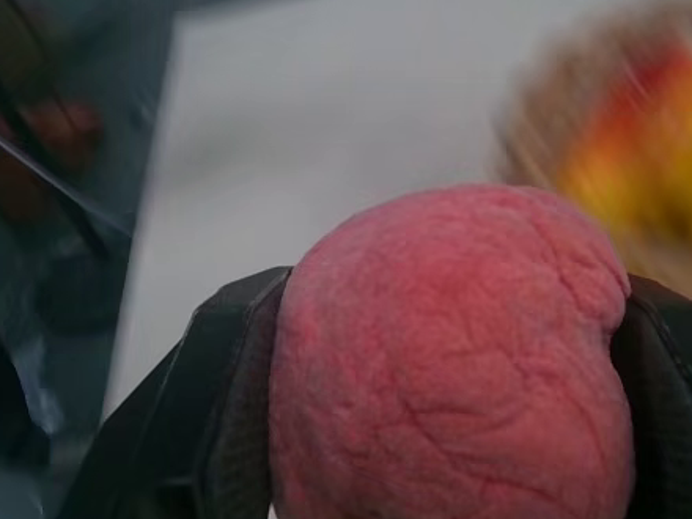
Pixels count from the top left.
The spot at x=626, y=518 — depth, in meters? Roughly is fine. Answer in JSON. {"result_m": 0.07}
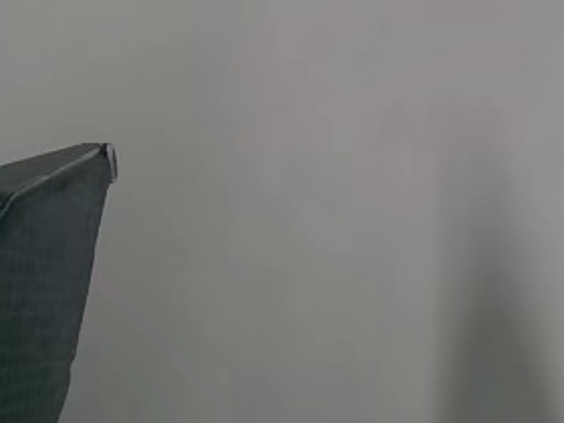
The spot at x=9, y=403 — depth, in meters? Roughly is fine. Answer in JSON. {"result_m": 0.07}
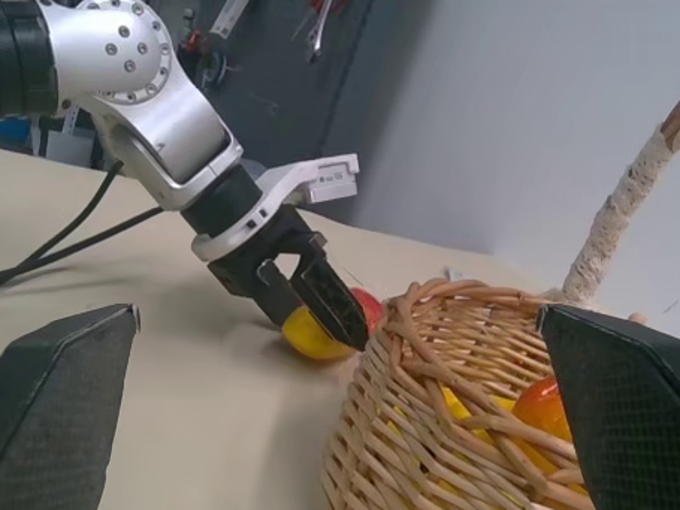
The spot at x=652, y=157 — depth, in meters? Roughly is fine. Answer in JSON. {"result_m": 0.28}
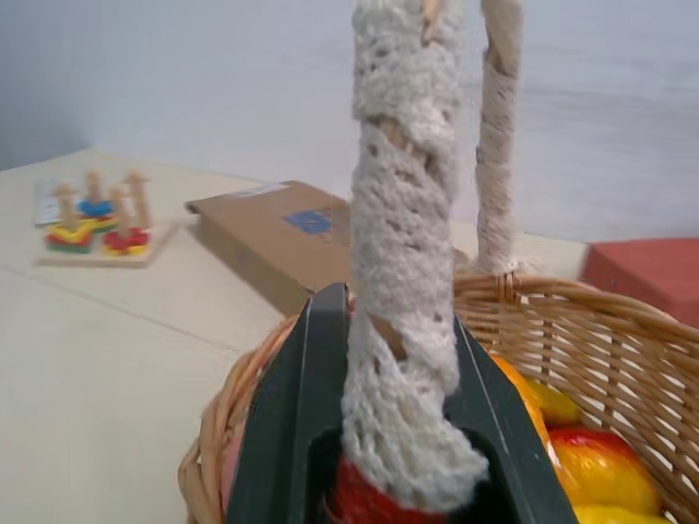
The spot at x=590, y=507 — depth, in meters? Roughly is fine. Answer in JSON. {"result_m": 0.19}
